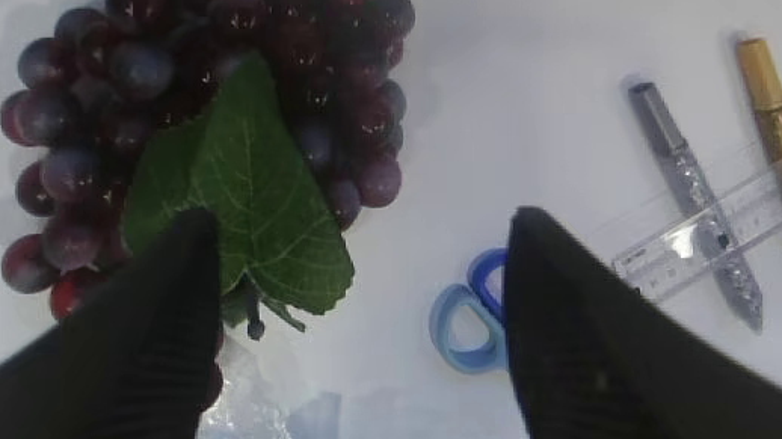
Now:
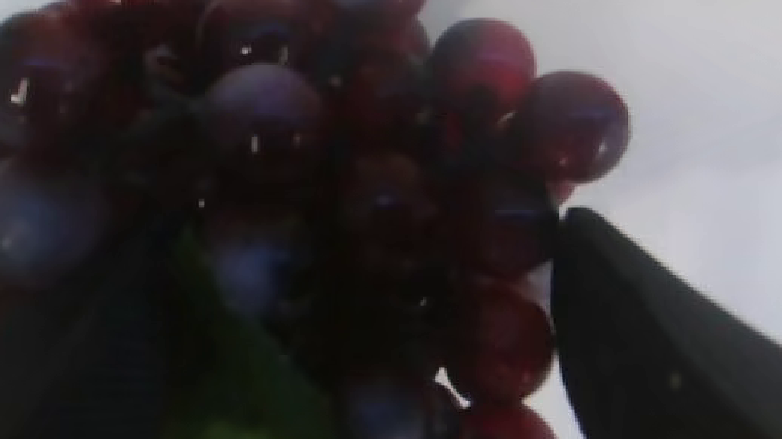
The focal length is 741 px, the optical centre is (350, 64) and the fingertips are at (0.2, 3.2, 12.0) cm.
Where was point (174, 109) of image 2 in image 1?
[191, 23]
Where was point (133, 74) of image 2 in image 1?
[173, 6]
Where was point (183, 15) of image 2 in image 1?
out of view
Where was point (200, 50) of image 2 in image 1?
out of view
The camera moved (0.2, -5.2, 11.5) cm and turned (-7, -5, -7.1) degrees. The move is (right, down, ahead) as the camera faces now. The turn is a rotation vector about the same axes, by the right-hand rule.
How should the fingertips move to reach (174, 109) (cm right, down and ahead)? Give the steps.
Same point in image 1: (191, 23)
Lens distortion: small
Without the rotation = (191, 23) rotated by (7, 5, 7.1) degrees = (267, -83)
Shift in y = -83 - 109 = -192 px
Pixels from centre = -83 - 64 = -147 px
Depth = (focal length * move down - pixels from centre * move ahead) / shift = (741 * (-5.2) - (-147) * 11.5) / (-192) = (-3853.2 - (-1690.5)) / (-192) = -2162.7 / (-192) = 11.3 cm
Right of the camera = (x - centre x) * depth / focal length = (174 - 350) * 11.3 / 741 = -2.7 cm
Down from the camera = (y - centre y) * depth / focal length = (109 - 64) * 11.3 / 741 = 0.7 cm
Offset = (right, down, depth) - fingertips = (-2.7, 0.7, 11.3) - (0.2, 3.2, 12.0) = (-2.9, -2.5, -0.7) cm
Between the fingers? no
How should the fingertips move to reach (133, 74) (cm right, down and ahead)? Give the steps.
Same point in image 1: (173, 6)
Lens distortion: small
Without the rotation = (173, 6) rotated by (7, 5, 7.1) degrees = (251, -102)
Shift in y = -102 - 74 = -176 px
Pixels from centre = -102 - 64 = -166 px
Depth = (focal length * move down - pixels from centre * move ahead) / shift = (741 * (-5.2) - (-166) * 11.5) / (-176) = (-3853.2 - (-1909)) / (-176) = -1944.2 / (-176) = 11.0 cm
Right of the camera = (x - centre x) * depth / focal length = (133 - 350) * 11.0 / 741 = -3.2 cm
Down from the camera = (y - centre y) * depth / focal length = (74 - 64) * 11.0 / 741 = 0.1 cm
Offset = (right, down, depth) - fingertips = (-3.2, 0.1, 11.0) - (0.2, 3.2, 12.0) = (-3.4, -3.1, -1.0) cm
Between the fingers? no
